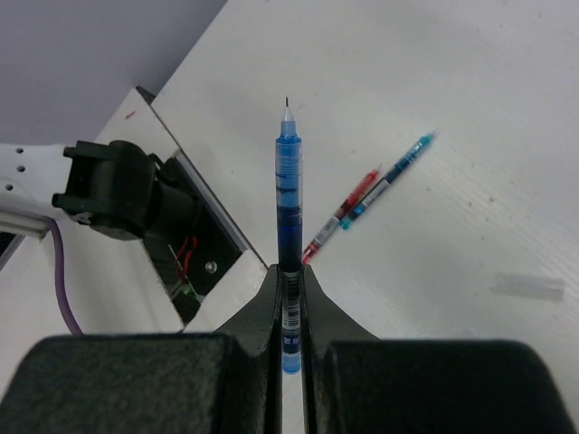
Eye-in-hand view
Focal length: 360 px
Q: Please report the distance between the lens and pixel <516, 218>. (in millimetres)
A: 270 mm or so.
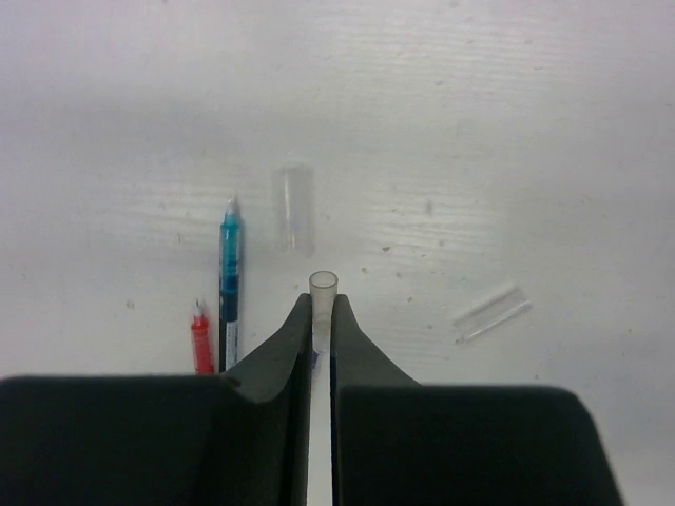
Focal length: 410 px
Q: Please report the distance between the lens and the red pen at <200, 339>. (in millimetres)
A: 215 mm or so.
